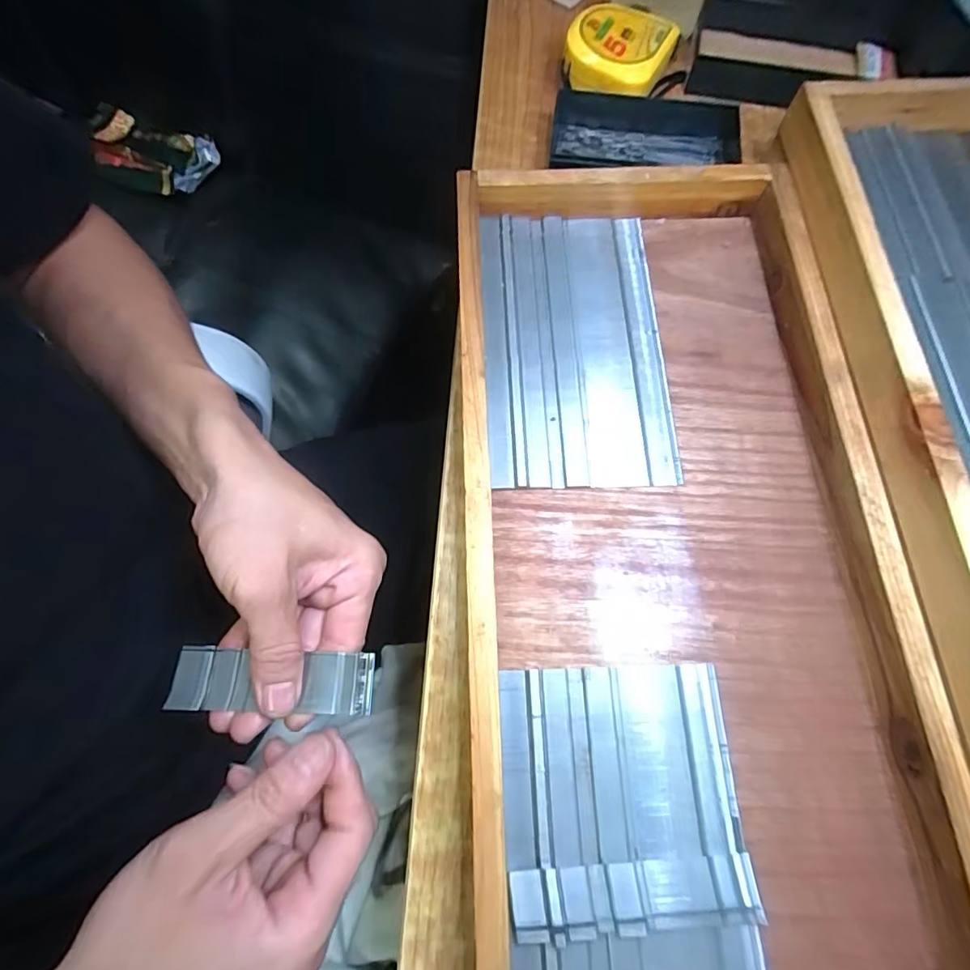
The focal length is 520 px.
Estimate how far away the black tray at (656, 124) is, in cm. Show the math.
Opposite edges: (552, 128), (739, 128)
Actual size ≈ 12.8 cm
Apparent size = 739 - 552 = 187 px
Distance from the camera = focal length × actual size / apparent size = 520 × 12.8 / 187 = 35.6 cm
